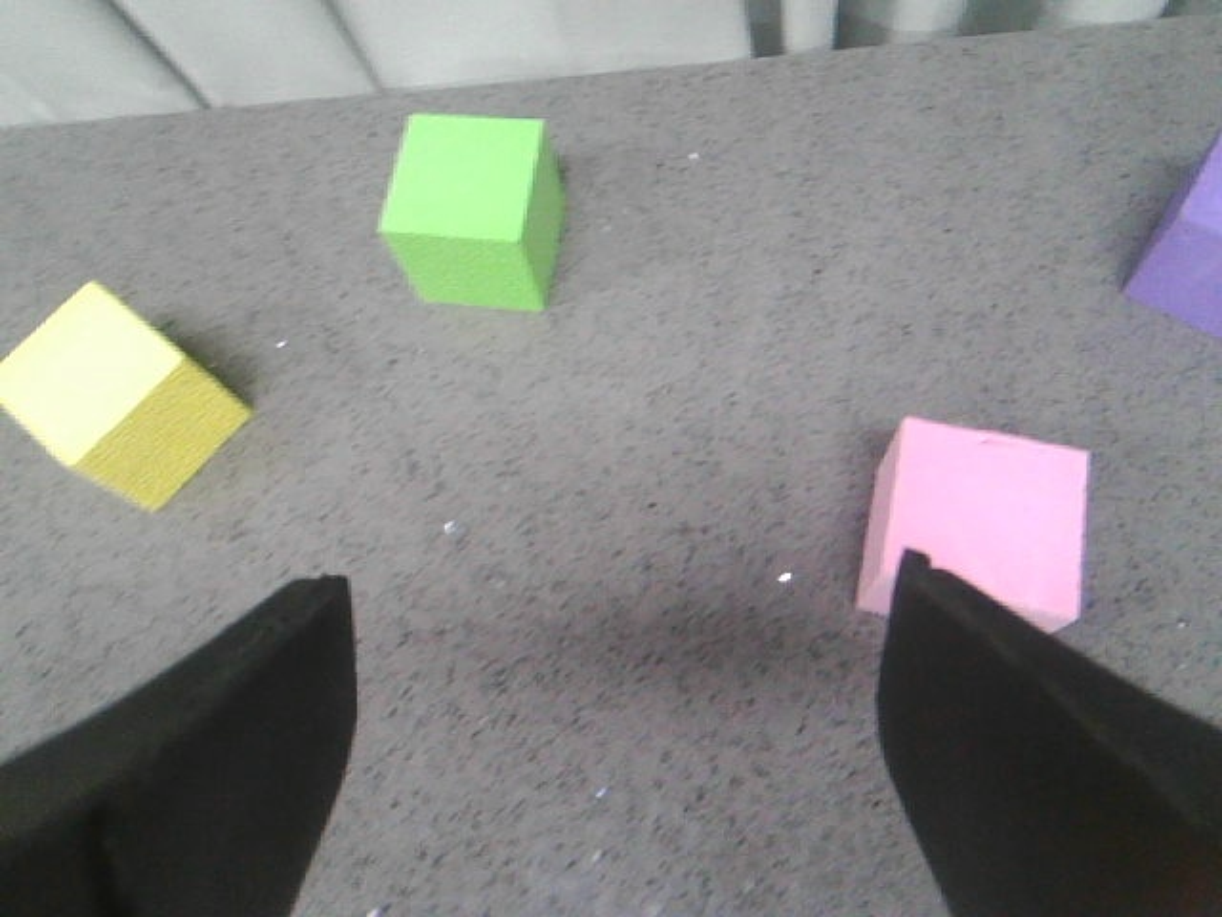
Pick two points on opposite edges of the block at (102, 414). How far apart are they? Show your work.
Actual size ≈ 6.0 cm
Endpoints: (62, 462), (167, 340)
Size in the image = √((167 − 62)² + (462 − 340)²) = 161 px
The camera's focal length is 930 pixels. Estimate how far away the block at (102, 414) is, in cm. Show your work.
Distance = focal length × actual size / size in the image = 930 × 6.0 / 161 = 34.7 cm
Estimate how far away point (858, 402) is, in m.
0.401
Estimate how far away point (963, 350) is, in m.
0.405
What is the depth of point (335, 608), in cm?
10.4
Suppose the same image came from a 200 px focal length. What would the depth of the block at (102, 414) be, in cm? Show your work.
Distance = focal length × actual size / size in the image = 200 × 6.0 / 161 = 7.5 cm
